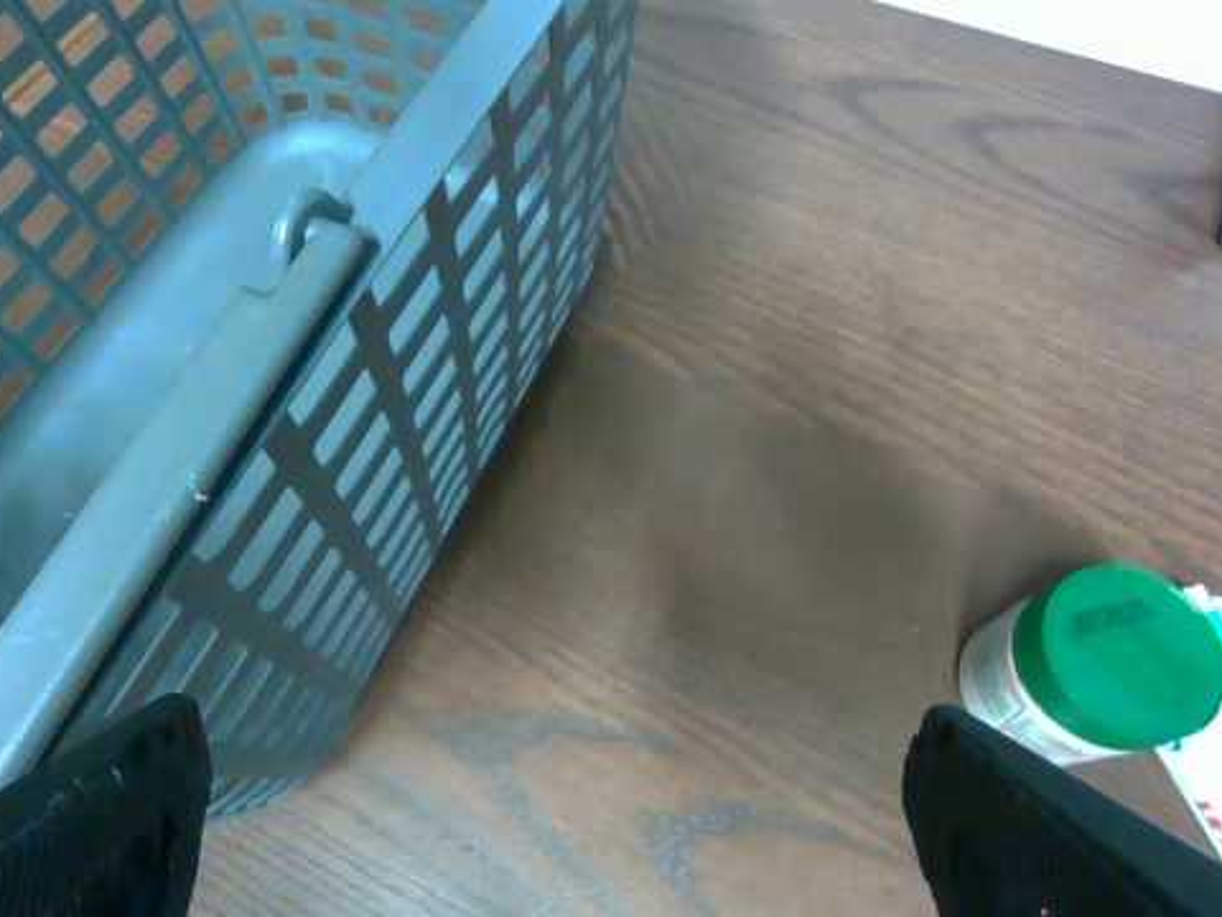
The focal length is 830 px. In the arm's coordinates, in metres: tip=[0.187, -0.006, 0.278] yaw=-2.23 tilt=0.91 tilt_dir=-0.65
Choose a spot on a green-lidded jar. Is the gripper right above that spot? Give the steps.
Green-lidded jar: pixel (1093, 671)
Where the gripper would land: (564, 834)
Error right in the picture ≈ 0.193 m
Error up in the picture ≈ 0.052 m
Picture right, in the arm's axes = (cos(yaw), sin(yaw)) = (cos(-2.23), sin(-2.23)) = (-0.612, -0.790)
Picture up, in the arm's axes = (-sin(yaw), cos(yaw)) = (0.790, -0.612)
Move = error right × picture right + error up × picture up = 0.193 × (-0.612, -0.790) + 0.052 × (0.790, -0.612) = (-0.077, -0.184) m
Target = tip + move = (0.187, -0.006) + (-0.077, -0.184) = (0.110, -0.190) m
Length of the move = √((-0.077)² + (-0.184)²) = 0.199 m
Lined up (within 0.02 m)? 0.199 ≥ 0.02, so no
